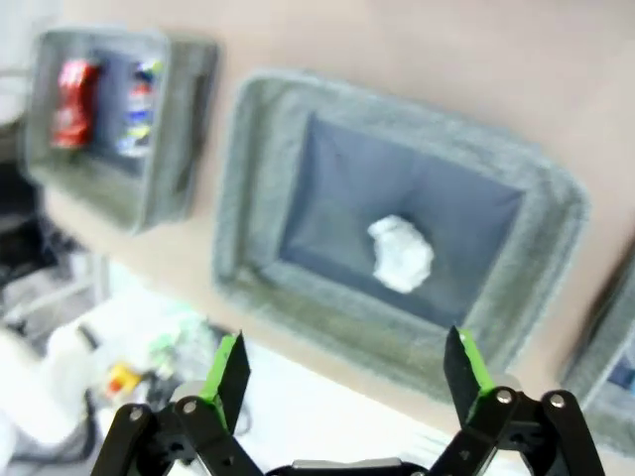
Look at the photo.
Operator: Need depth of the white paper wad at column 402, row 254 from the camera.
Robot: about 327 millimeters
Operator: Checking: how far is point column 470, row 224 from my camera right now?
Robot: about 306 millimeters
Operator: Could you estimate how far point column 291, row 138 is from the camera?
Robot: about 337 millimeters
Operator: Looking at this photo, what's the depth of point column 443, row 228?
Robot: about 317 millimeters
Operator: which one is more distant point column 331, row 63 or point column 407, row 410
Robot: point column 407, row 410
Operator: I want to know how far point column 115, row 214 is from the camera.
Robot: about 393 millimeters
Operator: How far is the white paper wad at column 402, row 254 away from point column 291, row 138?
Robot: about 151 millimeters
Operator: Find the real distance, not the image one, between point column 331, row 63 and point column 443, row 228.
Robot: about 184 millimeters
